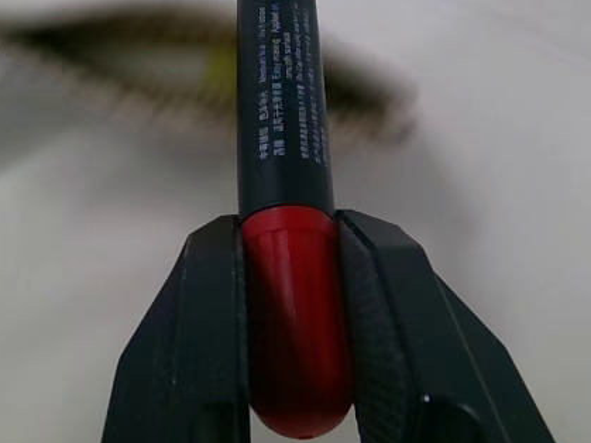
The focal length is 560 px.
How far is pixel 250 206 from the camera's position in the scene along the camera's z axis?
0.092m

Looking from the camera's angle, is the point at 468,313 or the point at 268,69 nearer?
the point at 468,313

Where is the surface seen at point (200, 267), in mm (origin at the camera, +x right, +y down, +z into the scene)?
(-13, 6, 74)

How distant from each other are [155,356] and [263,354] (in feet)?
0.062

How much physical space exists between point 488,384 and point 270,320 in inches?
1.15

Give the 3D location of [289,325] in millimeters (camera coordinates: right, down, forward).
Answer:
(-1, 14, 78)

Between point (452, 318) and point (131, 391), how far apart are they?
3.8 cm

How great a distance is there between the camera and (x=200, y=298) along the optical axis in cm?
6.8

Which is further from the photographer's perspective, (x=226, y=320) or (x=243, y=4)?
(x=243, y=4)

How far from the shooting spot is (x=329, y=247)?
87mm

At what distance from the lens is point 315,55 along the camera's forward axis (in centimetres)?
10.9

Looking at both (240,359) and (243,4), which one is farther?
(243,4)

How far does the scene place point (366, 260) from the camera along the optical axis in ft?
0.256

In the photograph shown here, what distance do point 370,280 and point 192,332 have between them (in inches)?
0.98

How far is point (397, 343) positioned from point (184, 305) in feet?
0.083

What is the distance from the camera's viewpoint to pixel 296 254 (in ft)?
0.275

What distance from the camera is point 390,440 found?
0.216 feet

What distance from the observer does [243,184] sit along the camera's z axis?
0.096 meters

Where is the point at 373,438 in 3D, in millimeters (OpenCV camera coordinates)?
(9, 27, 71)

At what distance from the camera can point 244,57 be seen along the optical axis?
10.7cm
